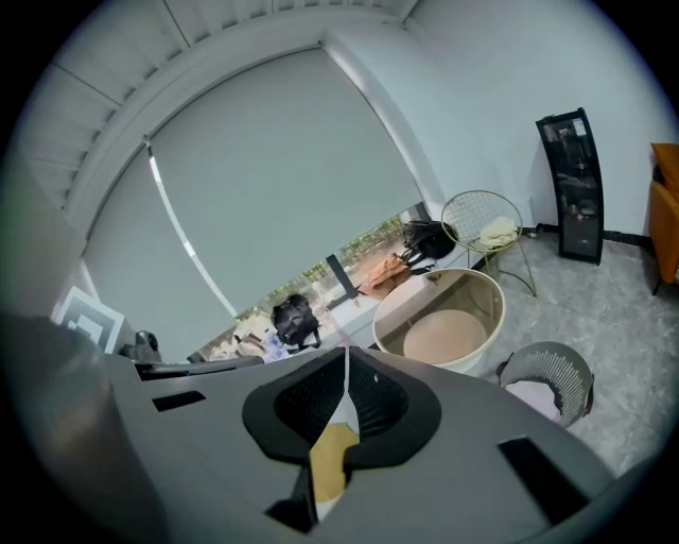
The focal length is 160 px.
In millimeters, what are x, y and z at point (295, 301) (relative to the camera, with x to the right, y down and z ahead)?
(-392, 223, 1206)

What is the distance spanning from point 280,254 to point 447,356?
1135 mm

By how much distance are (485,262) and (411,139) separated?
4.044ft

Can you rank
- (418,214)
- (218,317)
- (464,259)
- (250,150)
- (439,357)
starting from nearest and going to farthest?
(439,357) → (250,150) → (218,317) → (464,259) → (418,214)

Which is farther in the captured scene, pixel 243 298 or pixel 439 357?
pixel 243 298

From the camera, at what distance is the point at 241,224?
0.928 metres

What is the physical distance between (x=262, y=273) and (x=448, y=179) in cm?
148.5

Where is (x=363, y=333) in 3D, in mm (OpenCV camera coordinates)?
(121, 418, 1065)

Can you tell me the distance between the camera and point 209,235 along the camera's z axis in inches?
34.96

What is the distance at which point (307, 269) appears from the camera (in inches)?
42.81

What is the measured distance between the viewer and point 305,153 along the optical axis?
915 mm

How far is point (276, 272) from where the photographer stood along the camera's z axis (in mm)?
1046

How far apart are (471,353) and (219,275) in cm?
142.2

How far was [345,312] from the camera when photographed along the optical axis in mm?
1134

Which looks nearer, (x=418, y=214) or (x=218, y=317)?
(x=218, y=317)

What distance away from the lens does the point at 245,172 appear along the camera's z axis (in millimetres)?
857

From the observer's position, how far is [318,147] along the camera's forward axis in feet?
3.032
